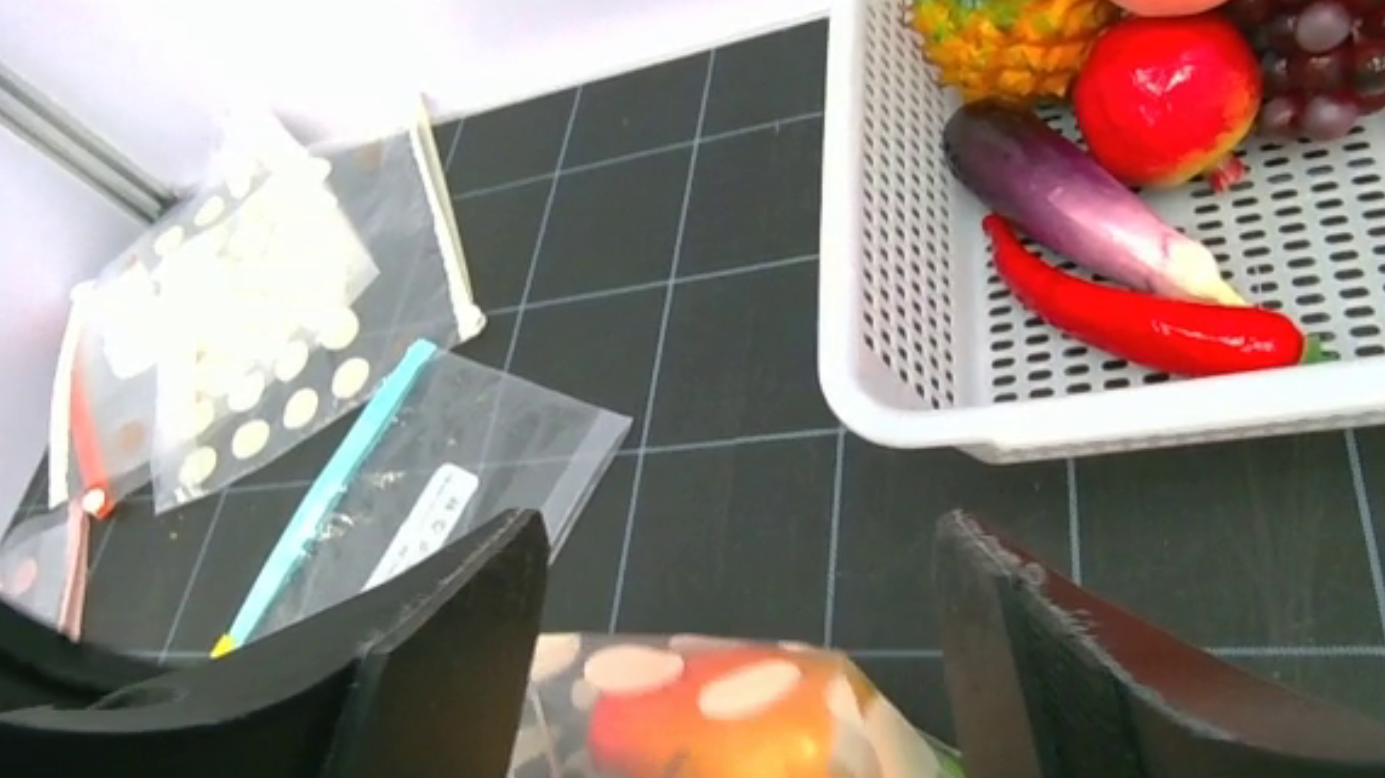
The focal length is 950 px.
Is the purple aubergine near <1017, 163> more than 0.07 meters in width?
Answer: no
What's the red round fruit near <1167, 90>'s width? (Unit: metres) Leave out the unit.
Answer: 0.074
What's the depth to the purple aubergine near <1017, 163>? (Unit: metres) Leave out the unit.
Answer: 0.429
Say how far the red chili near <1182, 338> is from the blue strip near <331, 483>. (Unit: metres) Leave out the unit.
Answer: 0.467
